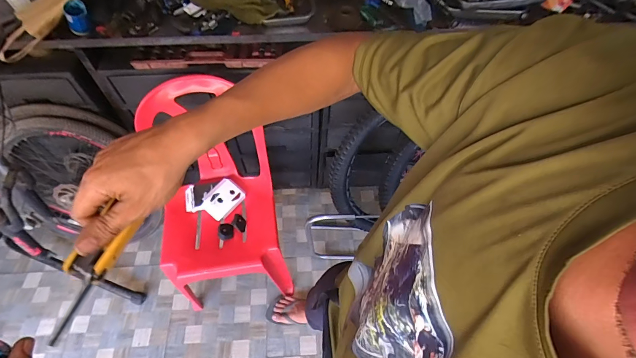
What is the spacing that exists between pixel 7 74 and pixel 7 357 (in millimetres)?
1132

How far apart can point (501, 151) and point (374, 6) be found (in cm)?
94.4

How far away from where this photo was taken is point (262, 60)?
103.0 cm

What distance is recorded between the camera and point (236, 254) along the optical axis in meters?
1.09

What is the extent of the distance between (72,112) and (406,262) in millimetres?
1299

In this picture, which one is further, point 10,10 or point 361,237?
point 361,237

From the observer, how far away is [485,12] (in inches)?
39.26

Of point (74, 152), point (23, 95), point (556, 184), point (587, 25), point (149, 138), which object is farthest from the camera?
point (74, 152)

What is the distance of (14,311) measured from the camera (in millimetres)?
1385

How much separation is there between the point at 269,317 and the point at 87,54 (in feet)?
3.72

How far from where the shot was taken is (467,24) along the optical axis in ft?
3.34

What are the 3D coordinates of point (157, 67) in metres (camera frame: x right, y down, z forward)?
(-0.506, -0.353, 1.036)

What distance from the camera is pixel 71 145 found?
4.300 feet

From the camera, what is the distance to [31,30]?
0.89 metres

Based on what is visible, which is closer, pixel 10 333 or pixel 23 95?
pixel 23 95

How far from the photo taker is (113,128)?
1.22 meters

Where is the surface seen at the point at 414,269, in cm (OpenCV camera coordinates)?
(8.0, 7.5, 27.7)

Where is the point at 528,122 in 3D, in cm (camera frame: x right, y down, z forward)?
(13.4, -3.6, 21.4)

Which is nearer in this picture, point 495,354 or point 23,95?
point 495,354

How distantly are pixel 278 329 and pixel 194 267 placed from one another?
502 mm

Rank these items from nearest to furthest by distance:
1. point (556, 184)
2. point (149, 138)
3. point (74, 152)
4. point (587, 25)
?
point (556, 184) < point (587, 25) < point (149, 138) < point (74, 152)

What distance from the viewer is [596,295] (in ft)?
0.53

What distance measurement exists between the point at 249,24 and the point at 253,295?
1.05 m
